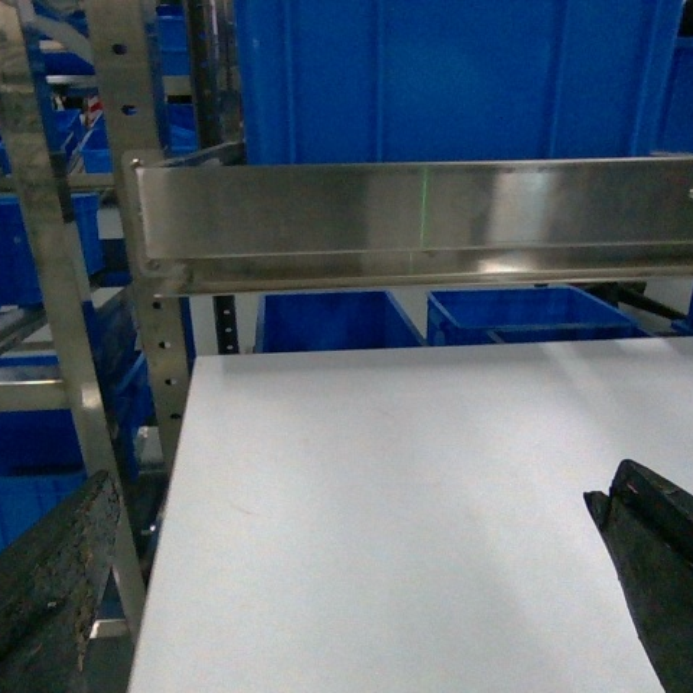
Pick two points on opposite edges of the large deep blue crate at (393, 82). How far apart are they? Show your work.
Physical size ≈ 32.5 cm
Opposite edges: (241, 82), (664, 82)
Apparent size = 664 − 241 = 423 px
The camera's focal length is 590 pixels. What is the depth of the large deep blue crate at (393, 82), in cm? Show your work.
Depth = focal length × physical size / apparent size = 590 × 32.5 / 423 = 45.3 cm
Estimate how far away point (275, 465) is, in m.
0.42
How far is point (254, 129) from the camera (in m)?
0.44
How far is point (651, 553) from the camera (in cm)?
9.2
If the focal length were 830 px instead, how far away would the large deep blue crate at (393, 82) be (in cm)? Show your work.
Depth = focal length × physical size / apparent size = 830 × 32.5 / 423 = 63.8 cm
